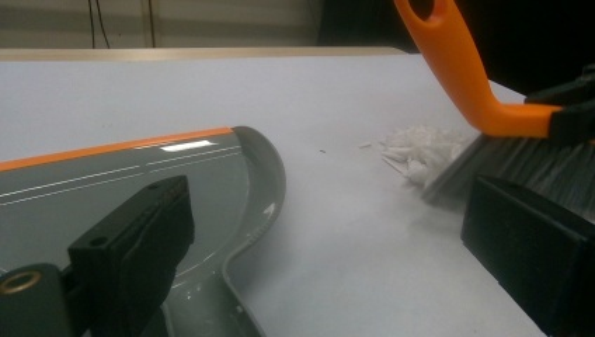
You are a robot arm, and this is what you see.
Need the camera-distance difference: the spot at (368, 157) minus the spot at (483, 190). (Unit: cm) Just the number. -> 20.4
depth of the spot at (70, 47)
(Unit: cm) Just the number. -> 112.6
Can you measure the spot at (483, 190) to the spot at (70, 47) in cm? Just the number. -> 145.2
Report the point-to-point distance between the spot at (458, 24) and the spot at (31, 229). (Unit: cm) Just the number. -> 24.8
What's the camera's distance to the spot at (305, 31) in cm? Just the number. -> 167.4
